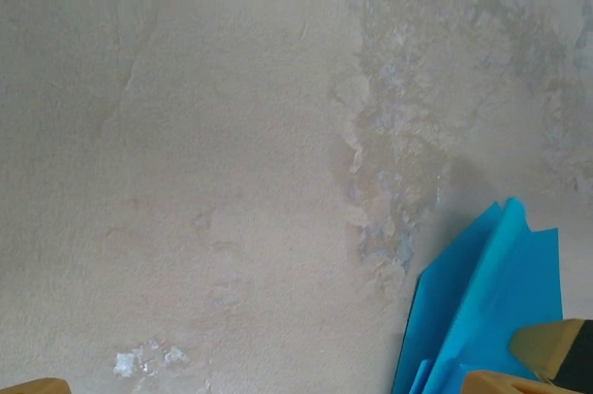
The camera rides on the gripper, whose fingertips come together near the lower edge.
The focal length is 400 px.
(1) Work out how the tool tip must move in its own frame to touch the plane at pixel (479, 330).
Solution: 13.4 cm right / 8.2 cm down / 12.8 cm forward
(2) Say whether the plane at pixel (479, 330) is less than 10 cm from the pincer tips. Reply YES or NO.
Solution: NO
